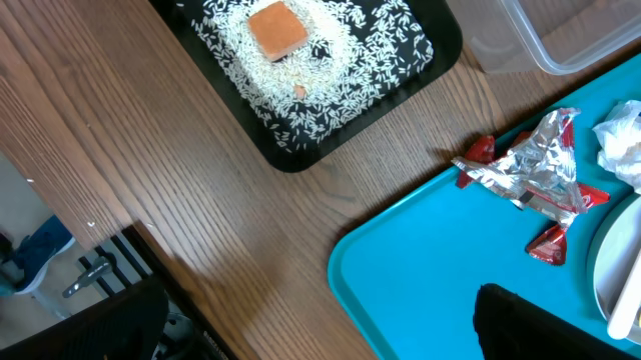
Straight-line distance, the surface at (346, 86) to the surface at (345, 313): 23 cm.
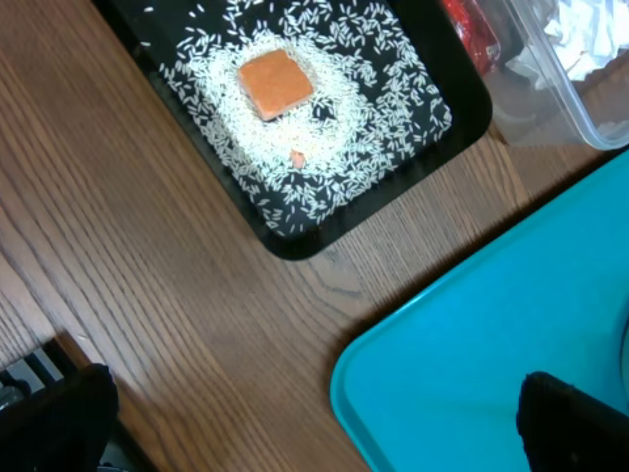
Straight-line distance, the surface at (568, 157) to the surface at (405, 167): 15 cm.
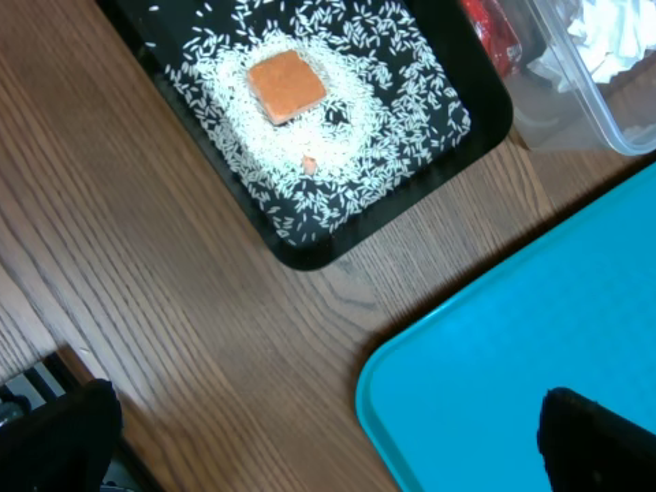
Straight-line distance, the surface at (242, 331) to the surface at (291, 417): 8 cm.
